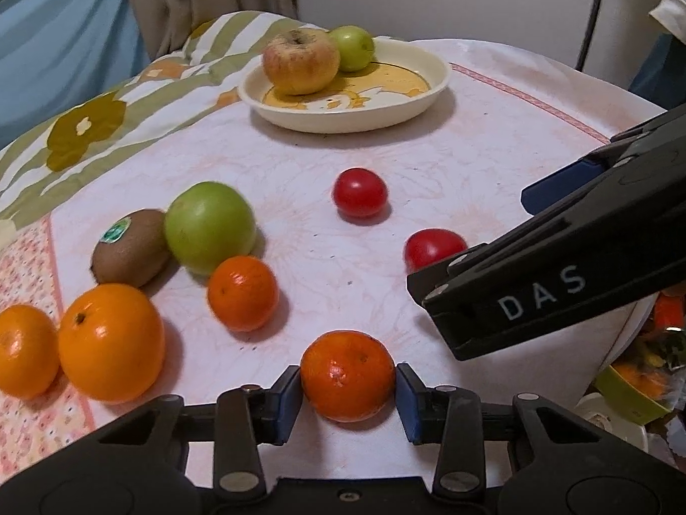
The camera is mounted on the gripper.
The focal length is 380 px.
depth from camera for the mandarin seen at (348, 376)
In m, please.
Somewhere near 0.133 m.

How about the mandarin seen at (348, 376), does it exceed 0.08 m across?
No

